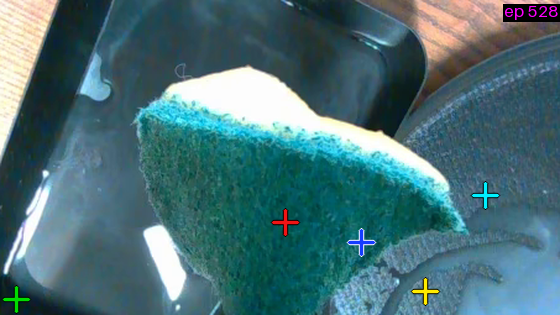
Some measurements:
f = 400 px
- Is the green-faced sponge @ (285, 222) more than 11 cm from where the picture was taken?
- no
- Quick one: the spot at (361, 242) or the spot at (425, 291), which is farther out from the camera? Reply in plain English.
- Of the spot at (425, 291) and the spot at (361, 242), the more remote from the camera is the spot at (425, 291).
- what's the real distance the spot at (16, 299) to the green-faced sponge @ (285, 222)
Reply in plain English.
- A string stretched from the spot at (16, 299) to the green-faced sponge @ (285, 222) would measure 27.6 cm.
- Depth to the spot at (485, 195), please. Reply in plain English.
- The spot at (485, 195) sits 26.9 cm from the camera.
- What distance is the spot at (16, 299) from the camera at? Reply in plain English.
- The estimated depth of the spot at (16, 299) from the camera is 25.8 cm.
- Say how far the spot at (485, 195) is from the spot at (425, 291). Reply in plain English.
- A straight line from the spot at (485, 195) to the spot at (425, 291) would be 7.6 cm long.
